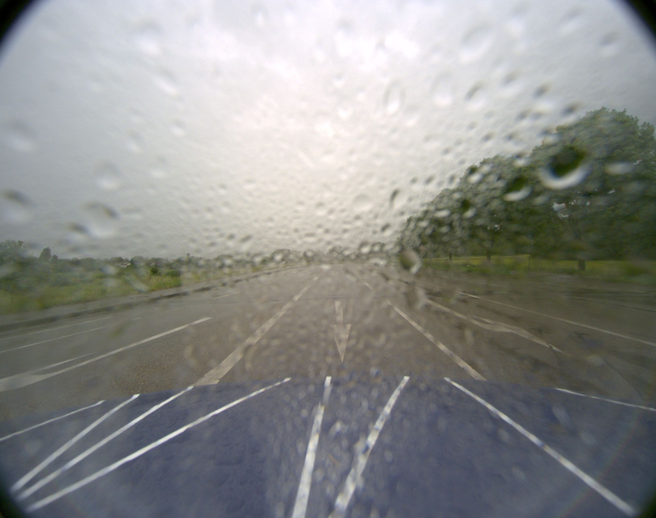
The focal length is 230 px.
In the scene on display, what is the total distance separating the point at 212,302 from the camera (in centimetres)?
994

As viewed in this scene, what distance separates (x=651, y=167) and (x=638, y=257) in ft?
126

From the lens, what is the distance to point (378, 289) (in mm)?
11689

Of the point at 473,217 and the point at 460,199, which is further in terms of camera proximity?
the point at 460,199

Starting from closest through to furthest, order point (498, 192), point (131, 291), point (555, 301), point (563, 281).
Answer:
point (555, 301) → point (131, 291) → point (563, 281) → point (498, 192)

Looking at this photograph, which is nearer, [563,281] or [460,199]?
[563,281]

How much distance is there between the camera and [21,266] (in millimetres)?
29725

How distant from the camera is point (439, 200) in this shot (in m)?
35.6

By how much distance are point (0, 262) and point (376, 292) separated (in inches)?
1721

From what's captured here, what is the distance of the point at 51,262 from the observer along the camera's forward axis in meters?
31.4

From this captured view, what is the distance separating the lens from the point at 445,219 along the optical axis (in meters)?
27.3

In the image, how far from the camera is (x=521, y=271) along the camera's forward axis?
65.6 ft

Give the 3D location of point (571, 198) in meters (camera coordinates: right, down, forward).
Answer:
(16.50, -4.32, 15.67)

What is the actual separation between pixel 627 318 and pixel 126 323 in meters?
13.7

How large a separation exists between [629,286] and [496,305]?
9768 millimetres

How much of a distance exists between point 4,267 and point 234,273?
28217 millimetres

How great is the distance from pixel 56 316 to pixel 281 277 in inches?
589

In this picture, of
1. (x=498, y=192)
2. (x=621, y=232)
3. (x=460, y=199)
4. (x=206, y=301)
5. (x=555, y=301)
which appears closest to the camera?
(x=555, y=301)

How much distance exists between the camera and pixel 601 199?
47.3ft

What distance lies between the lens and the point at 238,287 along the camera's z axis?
51.5 feet

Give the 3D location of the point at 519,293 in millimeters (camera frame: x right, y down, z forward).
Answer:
(8151, 1342, 9846)

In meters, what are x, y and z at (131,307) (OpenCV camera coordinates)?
(-8.48, 1.96, 9.89)

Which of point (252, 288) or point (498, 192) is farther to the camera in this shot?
point (498, 192)
